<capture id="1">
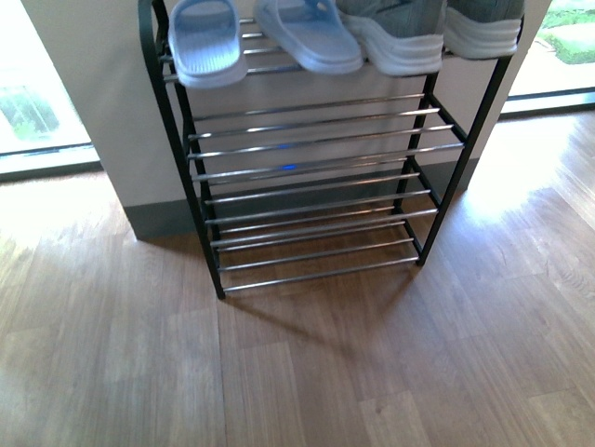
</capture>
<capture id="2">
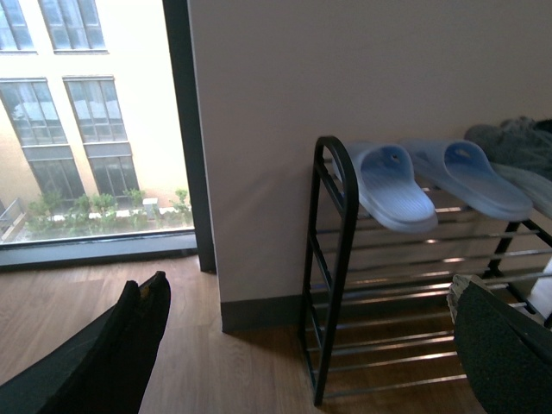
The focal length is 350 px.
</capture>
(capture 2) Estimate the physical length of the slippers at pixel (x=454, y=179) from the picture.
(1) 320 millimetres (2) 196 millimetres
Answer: (2)
